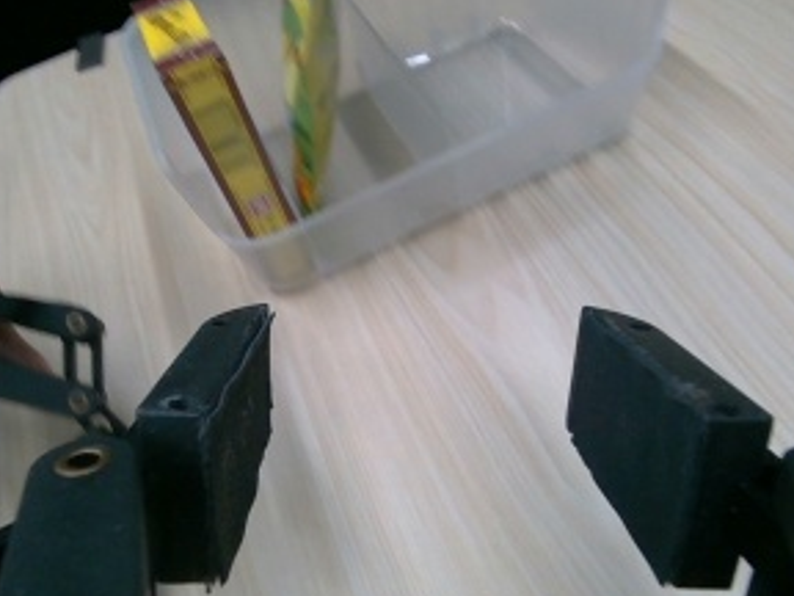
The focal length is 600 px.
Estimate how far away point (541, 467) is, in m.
0.23
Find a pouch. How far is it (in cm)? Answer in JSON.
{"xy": [312, 86], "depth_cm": 22.4}
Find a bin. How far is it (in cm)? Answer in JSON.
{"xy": [442, 180], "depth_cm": 27.3}
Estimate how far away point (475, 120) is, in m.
0.34
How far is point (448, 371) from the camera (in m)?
0.26
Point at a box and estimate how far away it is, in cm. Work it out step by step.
Position in the image: (210, 114)
Edges: (189, 127), (240, 100)
Apparent span = √((240 - 189)² + (127 - 100)²) = 58 px
Physical span ≈ 2.1 cm
Distance = focal length · physical span / apparent span = 600 · 2.1 / 58 = 21.7 cm
